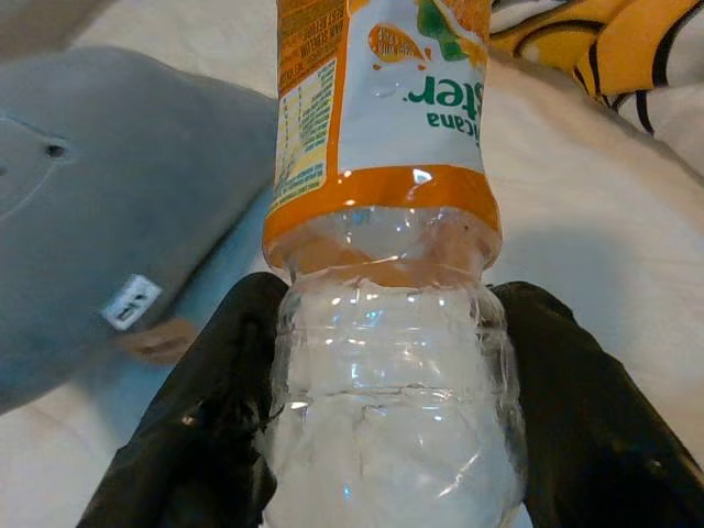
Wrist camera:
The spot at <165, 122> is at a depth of 26.5 centimeters.
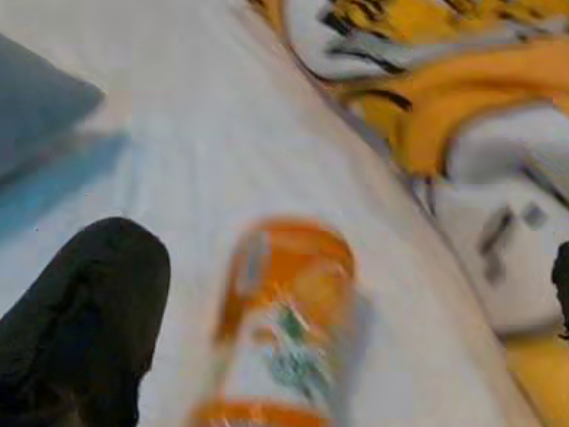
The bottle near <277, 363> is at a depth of 21.3 centimeters.
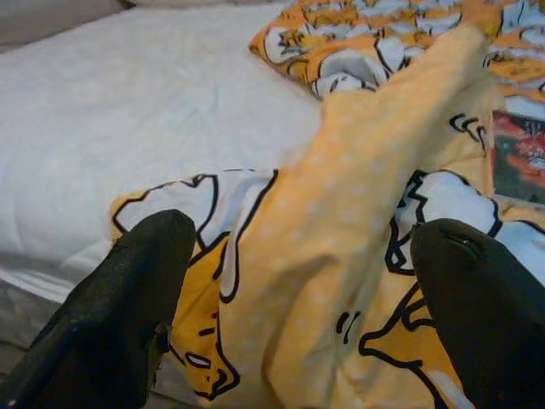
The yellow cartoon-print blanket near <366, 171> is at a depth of 29.9 centimeters.
